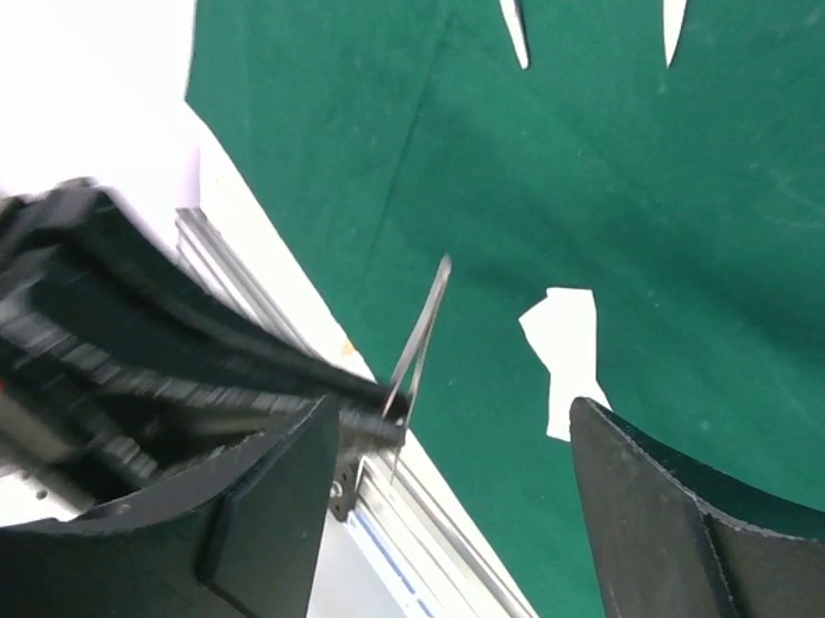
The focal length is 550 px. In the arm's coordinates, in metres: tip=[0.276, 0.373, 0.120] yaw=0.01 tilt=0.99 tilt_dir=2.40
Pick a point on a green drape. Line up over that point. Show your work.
Green drape: pixel (713, 192)
Spot straight below the gripper: (651, 343)
Gap right in the picture ≈ 0.020 m
Gap up in the picture ≈ 0.058 m
Picture right, in the arm's axes = (cos(yaw), sin(yaw)) = (cos(0.01), sin(0.01)) = (1.000, 0.010)
Picture up, in the arm's axes = (-sin(yaw), cos(yaw)) = (-0.010, 1.000)
Move = gap right · picture right + gap up · picture up = 0.020 · (1.000, 0.010) + 0.058 · (-0.010, 1.000) = (0.019, 0.058) m
Goal = tip + move = (0.276, 0.373) + (0.019, 0.058) = (0.295, 0.431) m
Distance to move = √(0.019² + 0.058²) = 0.061 m
Lined up before the move (within 0.02 m)? 0.061 ≥ 0.02, so no
